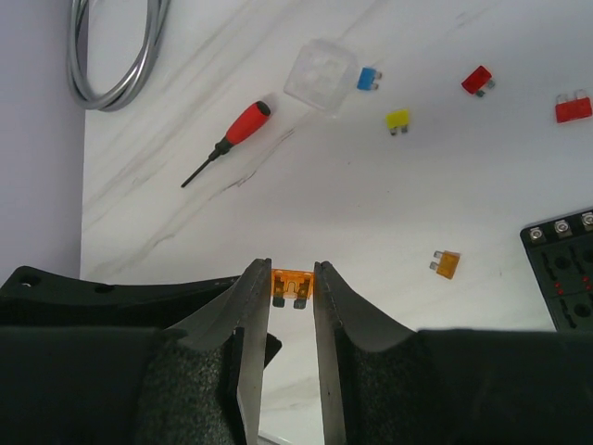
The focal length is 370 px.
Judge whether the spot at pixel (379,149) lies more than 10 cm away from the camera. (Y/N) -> Y
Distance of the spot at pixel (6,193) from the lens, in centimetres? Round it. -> 57 cm
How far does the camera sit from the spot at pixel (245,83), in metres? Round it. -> 0.41 m
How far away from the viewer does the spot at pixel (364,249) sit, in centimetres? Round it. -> 33 cm
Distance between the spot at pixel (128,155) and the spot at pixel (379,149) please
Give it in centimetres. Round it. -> 41 cm
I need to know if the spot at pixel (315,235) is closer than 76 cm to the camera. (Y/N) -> Y
